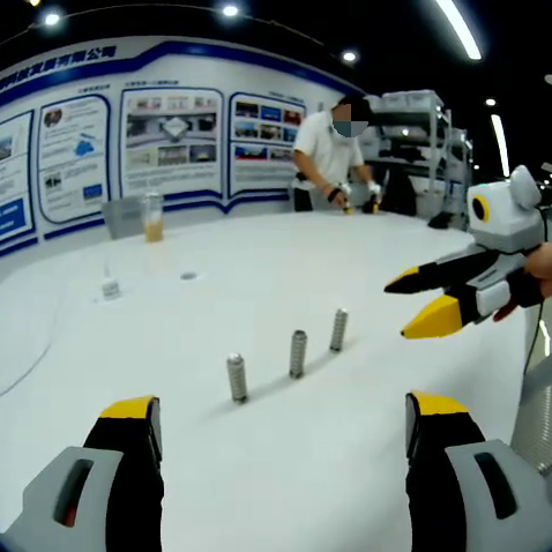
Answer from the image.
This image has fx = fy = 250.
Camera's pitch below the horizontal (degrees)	23
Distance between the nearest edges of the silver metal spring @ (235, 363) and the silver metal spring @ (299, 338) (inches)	2.1
